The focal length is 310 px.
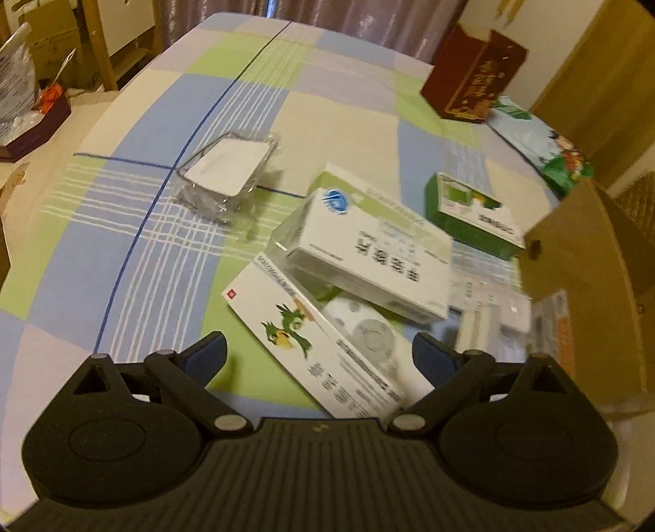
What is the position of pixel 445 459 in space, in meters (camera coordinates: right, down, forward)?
(0.024, 0.039, 0.046)

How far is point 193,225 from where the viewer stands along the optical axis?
224mm

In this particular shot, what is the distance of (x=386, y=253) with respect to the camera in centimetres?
19.3

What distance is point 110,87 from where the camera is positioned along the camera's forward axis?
679 mm

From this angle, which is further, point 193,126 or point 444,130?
point 444,130

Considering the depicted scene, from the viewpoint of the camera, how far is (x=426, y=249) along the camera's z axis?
0.212m

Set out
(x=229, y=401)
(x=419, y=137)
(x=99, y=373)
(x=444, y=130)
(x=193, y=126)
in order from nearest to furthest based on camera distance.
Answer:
(x=99, y=373) → (x=229, y=401) → (x=193, y=126) → (x=419, y=137) → (x=444, y=130)

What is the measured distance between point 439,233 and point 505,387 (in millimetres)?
162

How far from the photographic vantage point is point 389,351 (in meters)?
0.197

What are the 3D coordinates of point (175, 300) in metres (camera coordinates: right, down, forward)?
(-0.100, 0.027, 0.193)

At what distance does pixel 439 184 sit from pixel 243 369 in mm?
237

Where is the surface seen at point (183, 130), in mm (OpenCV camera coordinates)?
(-140, -133, 268)

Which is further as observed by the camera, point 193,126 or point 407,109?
point 407,109

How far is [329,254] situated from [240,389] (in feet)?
0.332

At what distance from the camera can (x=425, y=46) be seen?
110.3cm

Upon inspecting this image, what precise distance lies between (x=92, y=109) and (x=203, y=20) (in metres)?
0.852

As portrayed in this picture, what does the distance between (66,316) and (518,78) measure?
1.015m

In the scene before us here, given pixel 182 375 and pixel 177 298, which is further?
pixel 177 298

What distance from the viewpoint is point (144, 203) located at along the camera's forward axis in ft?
0.724

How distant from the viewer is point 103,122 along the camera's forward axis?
0.819 feet

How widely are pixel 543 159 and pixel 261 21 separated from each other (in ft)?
1.878

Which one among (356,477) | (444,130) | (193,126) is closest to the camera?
(356,477)

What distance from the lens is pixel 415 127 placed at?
36.2 cm
